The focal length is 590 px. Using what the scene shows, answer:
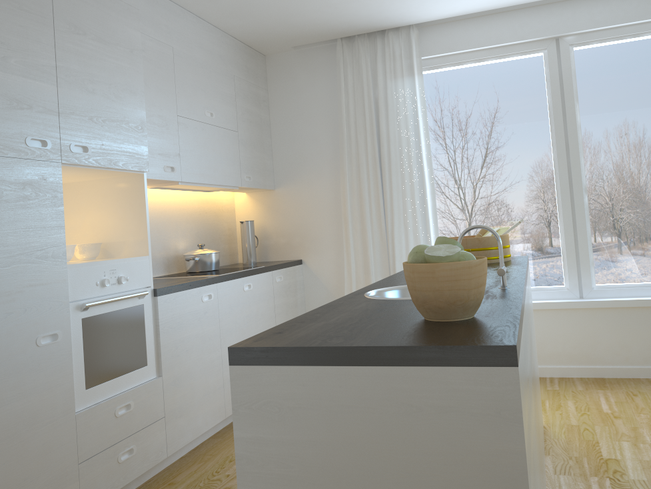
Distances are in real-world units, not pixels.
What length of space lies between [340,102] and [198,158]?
1381mm

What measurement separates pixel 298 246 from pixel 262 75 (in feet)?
4.81

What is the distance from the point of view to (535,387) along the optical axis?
2265 mm

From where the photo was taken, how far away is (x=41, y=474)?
2.32m

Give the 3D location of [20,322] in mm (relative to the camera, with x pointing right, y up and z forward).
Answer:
(-1144, -291, 2250)

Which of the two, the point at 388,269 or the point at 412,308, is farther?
the point at 388,269

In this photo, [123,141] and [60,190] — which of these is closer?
[60,190]

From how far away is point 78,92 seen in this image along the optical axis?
257cm

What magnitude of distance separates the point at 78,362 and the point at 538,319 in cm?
315

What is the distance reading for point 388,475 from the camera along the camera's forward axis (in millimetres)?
1195

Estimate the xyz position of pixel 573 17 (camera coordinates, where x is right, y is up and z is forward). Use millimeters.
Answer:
(1786, 1630, 4134)

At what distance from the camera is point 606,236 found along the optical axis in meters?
4.23

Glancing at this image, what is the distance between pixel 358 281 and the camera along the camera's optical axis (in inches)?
185

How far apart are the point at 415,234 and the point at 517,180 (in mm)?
866

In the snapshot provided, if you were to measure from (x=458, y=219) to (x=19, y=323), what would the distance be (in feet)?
10.6

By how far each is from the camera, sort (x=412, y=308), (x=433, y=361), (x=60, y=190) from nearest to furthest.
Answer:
(x=433, y=361) < (x=412, y=308) < (x=60, y=190)

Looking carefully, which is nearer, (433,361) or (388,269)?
(433,361)

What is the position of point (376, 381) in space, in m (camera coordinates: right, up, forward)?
(0.10, -0.27, 1.19)

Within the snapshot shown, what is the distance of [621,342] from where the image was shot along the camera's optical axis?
13.7ft

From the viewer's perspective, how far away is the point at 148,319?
9.87 feet

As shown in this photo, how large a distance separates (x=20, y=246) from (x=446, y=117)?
328 cm

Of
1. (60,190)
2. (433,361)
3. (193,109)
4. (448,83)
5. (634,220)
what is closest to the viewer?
(433,361)

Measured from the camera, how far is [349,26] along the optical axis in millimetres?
4363
